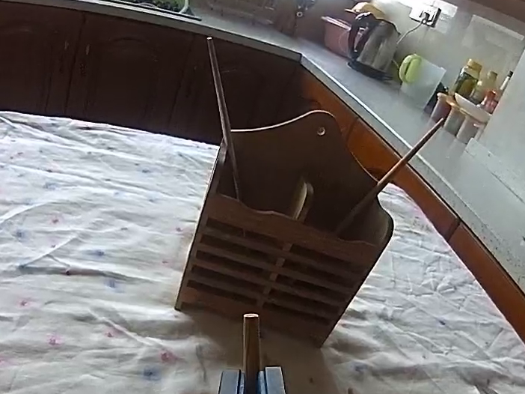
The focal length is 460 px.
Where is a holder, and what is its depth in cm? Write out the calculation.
Pixel: (284, 252)
Edges: (266, 324), (328, 112)
Size in pixels = sqrt((328 - 266)^2 + (324 - 112)^2) = 221 px
Actual size ≈ 18.8 cm
Depth = focal length * actual size / size in pixels = 460 * 18.8 / 221 = 39.1 cm
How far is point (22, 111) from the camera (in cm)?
132.8
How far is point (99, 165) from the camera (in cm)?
53.7
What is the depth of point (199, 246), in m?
0.361
